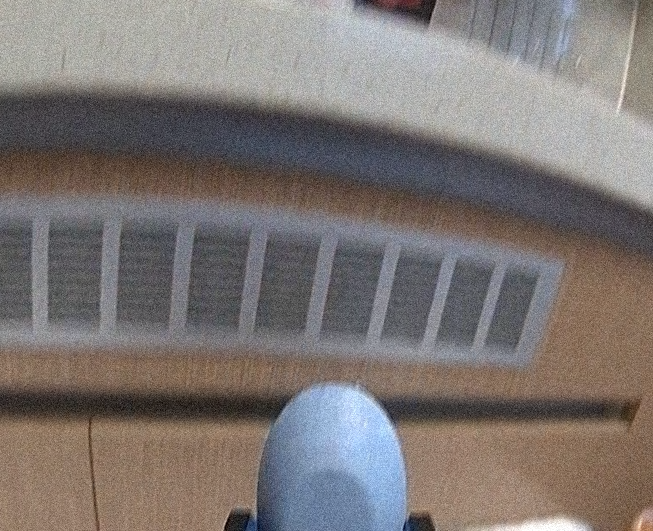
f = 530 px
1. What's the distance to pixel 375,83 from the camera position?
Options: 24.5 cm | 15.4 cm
24.5 cm
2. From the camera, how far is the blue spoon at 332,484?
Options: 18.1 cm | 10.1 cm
10.1 cm
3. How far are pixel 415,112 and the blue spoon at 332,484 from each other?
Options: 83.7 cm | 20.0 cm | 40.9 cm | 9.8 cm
20.0 cm
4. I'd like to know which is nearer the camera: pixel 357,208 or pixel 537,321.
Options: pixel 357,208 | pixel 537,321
pixel 357,208
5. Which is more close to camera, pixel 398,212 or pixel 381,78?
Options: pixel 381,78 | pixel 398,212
pixel 381,78
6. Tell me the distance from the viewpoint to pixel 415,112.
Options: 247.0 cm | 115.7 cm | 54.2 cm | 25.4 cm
25.4 cm
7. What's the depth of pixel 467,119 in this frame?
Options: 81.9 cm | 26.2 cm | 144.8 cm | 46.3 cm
26.2 cm
